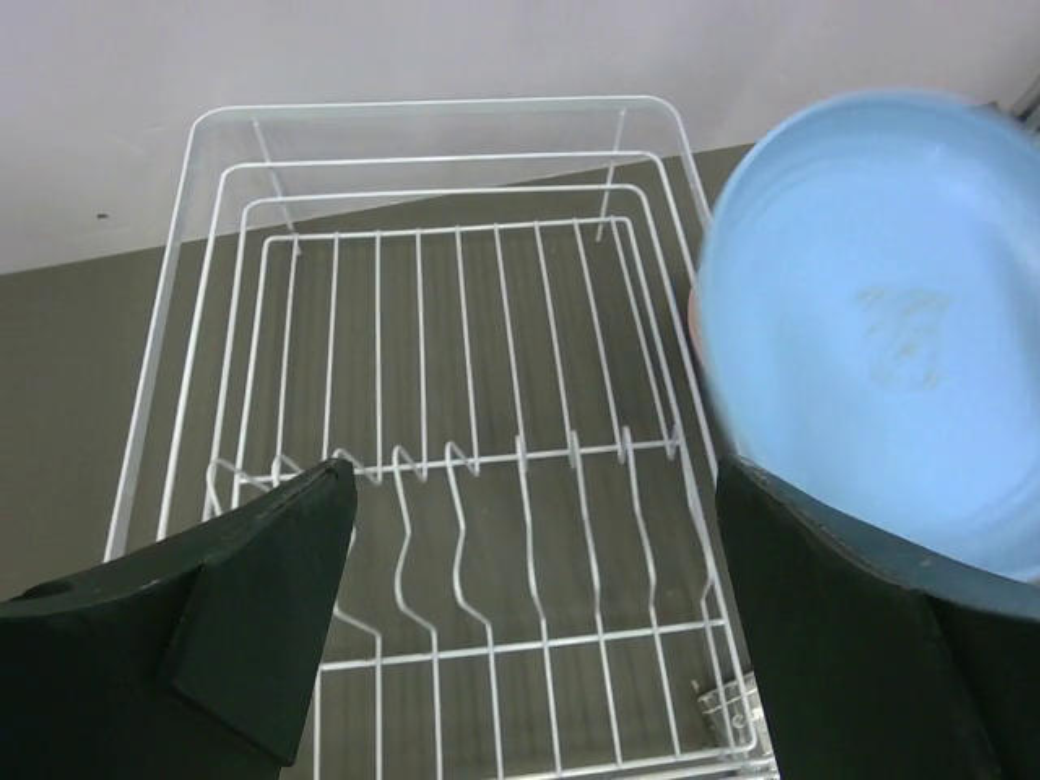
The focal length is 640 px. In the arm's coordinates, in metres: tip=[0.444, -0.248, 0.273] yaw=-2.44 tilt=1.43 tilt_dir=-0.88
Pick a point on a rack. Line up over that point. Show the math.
Rack: pixel (481, 350)
Where the gripper would land: (503, 654)
Gap right in the picture ~ -0.022 m
Gap up in the picture ~ 0.200 m
Picture right, in the arm's axes = (cos(yaw), sin(yaw)) = (cos(-2.44), sin(-2.44)) = (-0.764, -0.645)
Picture up, in the arm's axes = (-sin(yaw), cos(yaw)) = (0.645, -0.764)
Move = gap right * picture right + gap up * picture up = -0.022 * (-0.764, -0.645) + 0.200 * (0.645, -0.764) = (0.146, -0.139) m
Goal = tip + move = (0.444, -0.248) + (0.146, -0.139) = (0.590, -0.387) m
Length of the move = sqrt(0.146**2 + (-0.139)**2) = 0.202 m
Already lined up (within 0.02 m)? 0.202 >= 0.02, so no
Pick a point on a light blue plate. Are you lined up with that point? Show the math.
Light blue plate: pixel (871, 252)
Where the gripper would land: (503, 654)
Gap right in the picture ~ 0.152 m
Gap up in the picture ~ 0.136 m
Picture right, in the arm's axes = (cos(yaw), sin(yaw)) = (cos(-2.44), sin(-2.44)) = (-0.764, -0.645)
Picture up, in the arm's axes = (-sin(yaw), cos(yaw)) = (0.645, -0.764)
Move = gap right * picture right + gap up * picture up = 0.152 * (-0.764, -0.645) + 0.136 * (0.645, -0.764) = (-0.028, -0.202) m
Goal = tip + move = (0.444, -0.248) + (-0.028, -0.202) = (0.416, -0.450) m
Length of the move = sqrt((-0.028)**2 + (-0.202)**2) = 0.204 m
Lined up (within 0.02 m)? 0.204 >= 0.02, so no
